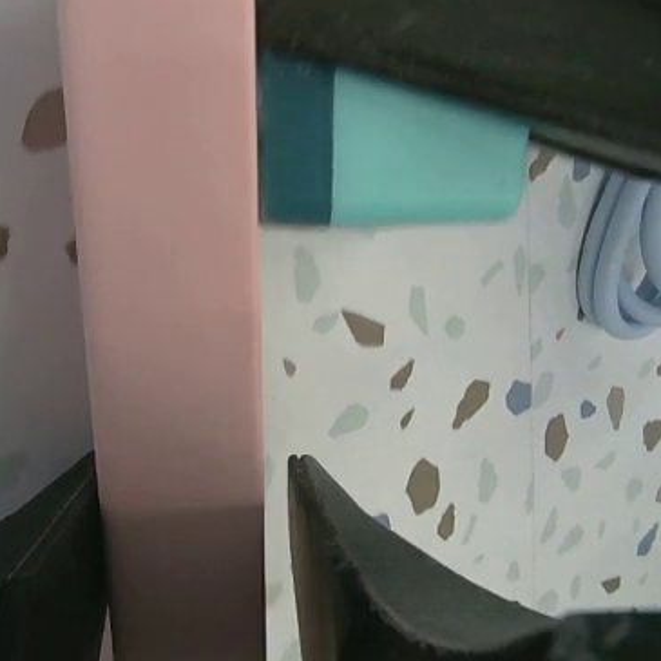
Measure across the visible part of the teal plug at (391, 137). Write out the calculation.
Physical size: about 2.2 cm
Opposite edges: (388, 226), (394, 83)
Apparent size = sqrt((394 - 388)^2 + (226 - 83)^2) = 143 px
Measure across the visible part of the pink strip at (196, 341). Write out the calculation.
Physical size: about 2.6 cm
Opposite edges: (88, 343), (260, 340)
Apparent size = sqrt((260 - 88)^2 + (343 - 340)^2) = 172 px
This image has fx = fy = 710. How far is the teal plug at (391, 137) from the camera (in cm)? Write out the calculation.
Distance = focal length * physical size / apparent size = 710 * 2.2 / 143 = 10.9 cm
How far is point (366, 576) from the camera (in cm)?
8.3
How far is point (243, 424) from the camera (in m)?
0.11
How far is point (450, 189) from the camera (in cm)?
11.2
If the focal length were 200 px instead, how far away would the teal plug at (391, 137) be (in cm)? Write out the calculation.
Distance = focal length * physical size / apparent size = 200 * 2.2 / 143 = 3.1 cm
